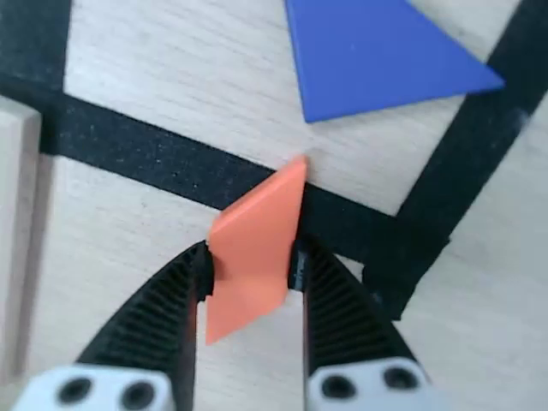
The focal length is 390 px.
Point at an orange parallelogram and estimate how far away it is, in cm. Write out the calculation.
Location: (258, 232)
Opposite edges: (206, 241), (290, 255)
Apparent size = √((290 − 206)² + (255 − 241)²) = 85 px
Actual size ≈ 2.6 cm
Distance from the camera = focal length × actual size / apparent size = 390 × 2.6 / 85 = 11.9 cm
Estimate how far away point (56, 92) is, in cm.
10.5
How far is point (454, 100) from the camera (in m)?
0.101
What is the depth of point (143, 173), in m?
0.114
